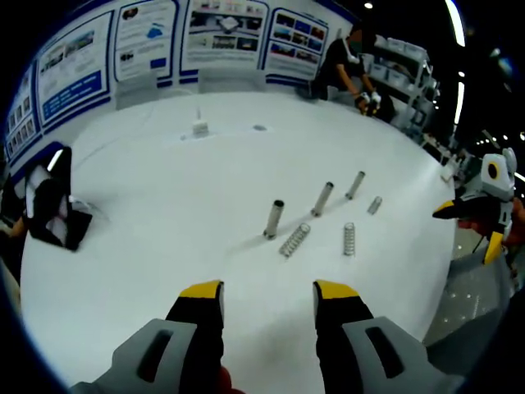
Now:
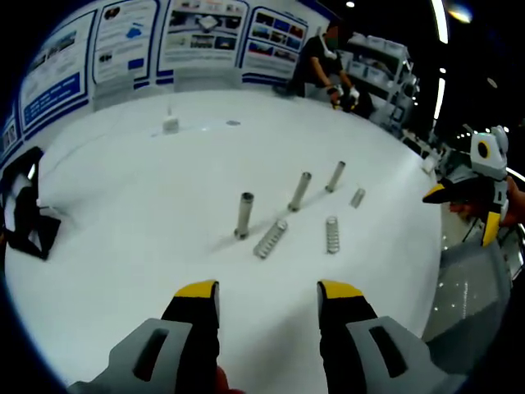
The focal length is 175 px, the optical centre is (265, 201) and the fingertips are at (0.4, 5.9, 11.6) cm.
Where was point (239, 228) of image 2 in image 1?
[268, 230]
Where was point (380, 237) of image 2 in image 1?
[393, 244]
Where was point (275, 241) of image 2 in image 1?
[299, 242]
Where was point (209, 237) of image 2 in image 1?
[237, 238]
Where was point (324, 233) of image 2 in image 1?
[342, 237]
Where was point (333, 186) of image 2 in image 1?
[353, 194]
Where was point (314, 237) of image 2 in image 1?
[333, 240]
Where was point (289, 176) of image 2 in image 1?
[312, 182]
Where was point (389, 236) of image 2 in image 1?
[401, 244]
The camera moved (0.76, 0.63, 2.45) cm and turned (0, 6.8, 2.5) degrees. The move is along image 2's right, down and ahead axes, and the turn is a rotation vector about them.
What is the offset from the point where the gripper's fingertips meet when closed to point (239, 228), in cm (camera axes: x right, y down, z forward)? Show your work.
Same point in image 1: (268, 230)
Lens distortion: small
Without the rotation = (268, 230) rotated by (0, -6.8, -2.5) degrees = (248, 230)
Disparity in x = 248 - 239 = 9 px, too small to triangulate
Depth by eye: about 17.7 cm
Right of the camera = (x - centre x) * depth / focal length = (239 - 265) * 17.7 / 175 = -2.6 cm
Down from the camera = (y - centre y) * depth / focal length = (228 - 201) * 17.7 / 175 = 2.7 cm
From the fingertips = (right, down, depth) - fingertips = (-2.6, 2.7, 17.7) - (0.4, 5.9, 11.6) = (-3.0, -3.2, 6.1) cm
Between the fingers? no
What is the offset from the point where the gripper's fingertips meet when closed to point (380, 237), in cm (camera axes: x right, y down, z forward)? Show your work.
Same point in image 1: (393, 244)
Lens distortion: too large to triangulate
Depth by eye: about 23.0 cm
Right of the camera: about 18.3 cm
Down from the camera: about 5.8 cm
From the fingertips = (right, down, depth) - fingertips = (18.3, 5.8, 23.0) - (0.4, 5.9, 11.6) = (17.9, -0.1, 11.4) cm
Between the fingers? no
